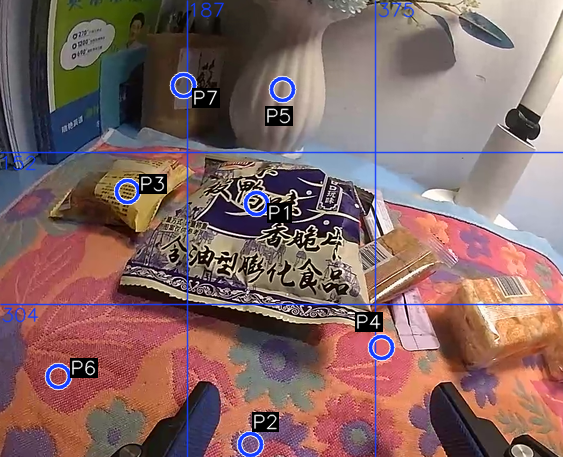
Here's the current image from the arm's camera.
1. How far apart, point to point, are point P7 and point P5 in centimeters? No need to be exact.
11 cm
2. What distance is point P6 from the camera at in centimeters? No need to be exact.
10 cm
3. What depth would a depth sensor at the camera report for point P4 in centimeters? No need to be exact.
15 cm
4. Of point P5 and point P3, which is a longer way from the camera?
Point P5
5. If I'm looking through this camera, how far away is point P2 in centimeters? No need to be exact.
10 cm
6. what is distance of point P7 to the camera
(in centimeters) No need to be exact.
31 cm
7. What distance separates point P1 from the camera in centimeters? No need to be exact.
16 cm
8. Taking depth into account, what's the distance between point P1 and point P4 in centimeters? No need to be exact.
10 cm
